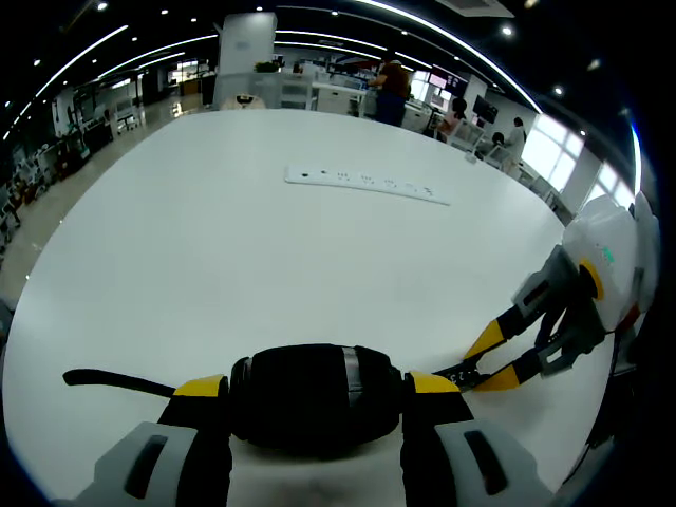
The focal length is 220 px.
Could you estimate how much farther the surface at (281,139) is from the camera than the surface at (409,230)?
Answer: 0.145 m
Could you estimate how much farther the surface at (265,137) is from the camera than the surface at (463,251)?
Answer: 0.151 m
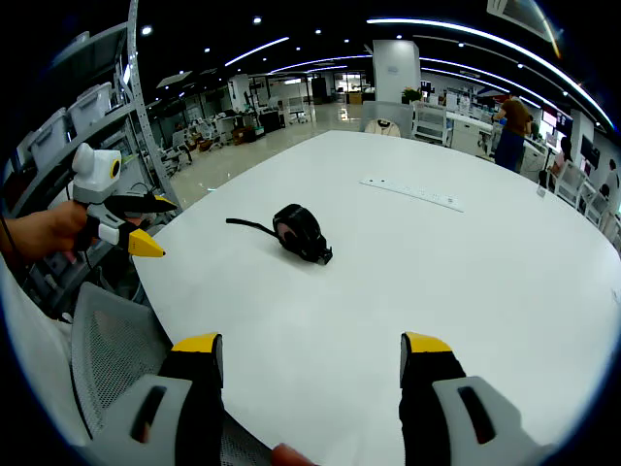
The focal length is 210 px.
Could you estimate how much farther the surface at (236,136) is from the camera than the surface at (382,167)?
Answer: 3.437 m
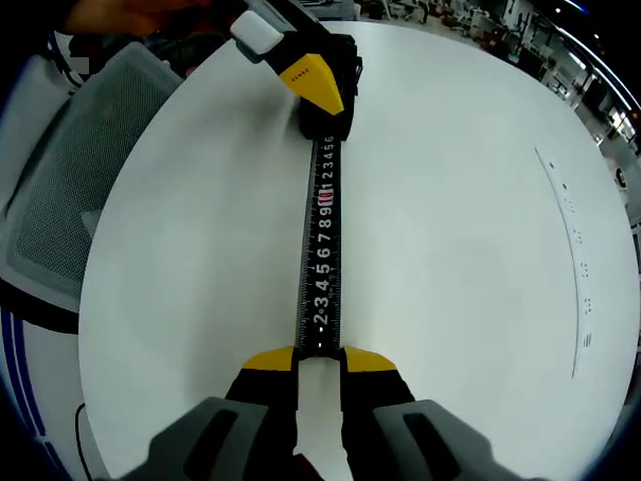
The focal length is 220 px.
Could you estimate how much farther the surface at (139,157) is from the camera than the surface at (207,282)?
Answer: 0.063 m
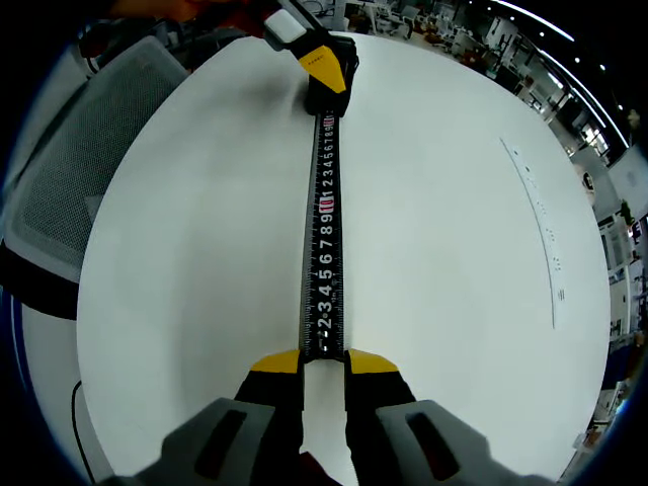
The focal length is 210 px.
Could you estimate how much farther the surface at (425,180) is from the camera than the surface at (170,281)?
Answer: 0.044 m
